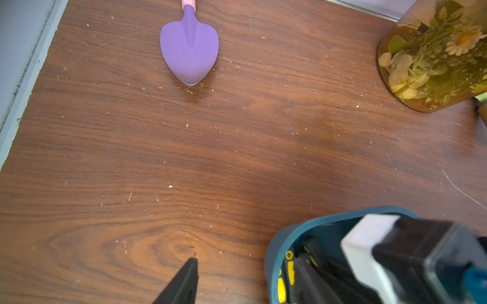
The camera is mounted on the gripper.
the purple trowel @ (190, 43) sideways distance from gripper: Left by 0.069 metres
the purple trowel @ (190, 43) along-axis offset from fingertips: 0.201 metres
the amber jar @ (432, 53) left/right from fingers: Right by 0.236 metres
the amber jar @ (432, 53) along-axis offset from fingertips: 0.189 metres
